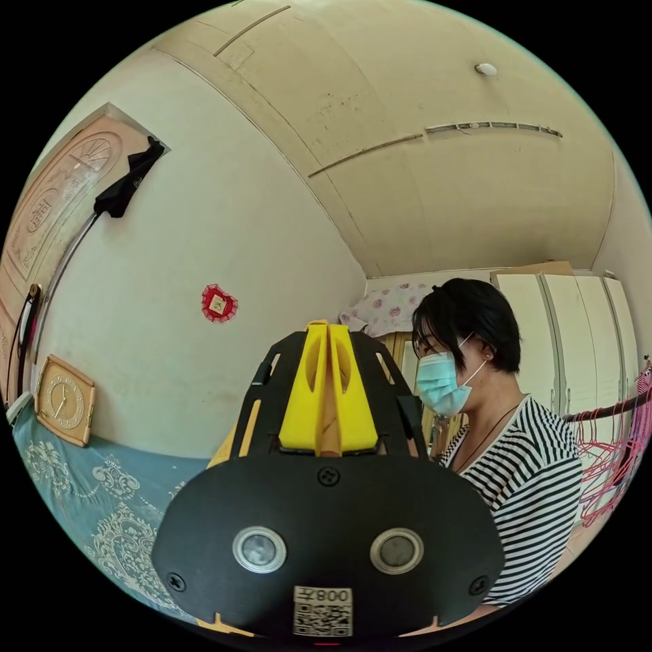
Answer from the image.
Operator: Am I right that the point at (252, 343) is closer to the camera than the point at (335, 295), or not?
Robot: Yes
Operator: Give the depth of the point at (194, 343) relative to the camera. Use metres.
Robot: Approx. 1.07 metres
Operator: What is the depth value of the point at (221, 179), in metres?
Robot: Approx. 1.05 metres
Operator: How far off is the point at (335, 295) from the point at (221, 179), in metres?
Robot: Approx. 1.60 metres
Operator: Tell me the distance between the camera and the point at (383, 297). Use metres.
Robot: Approx. 2.25 metres
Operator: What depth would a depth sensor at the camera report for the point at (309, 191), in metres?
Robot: Approx. 1.71 metres
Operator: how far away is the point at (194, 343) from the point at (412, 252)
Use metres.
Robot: Approx. 2.26 metres
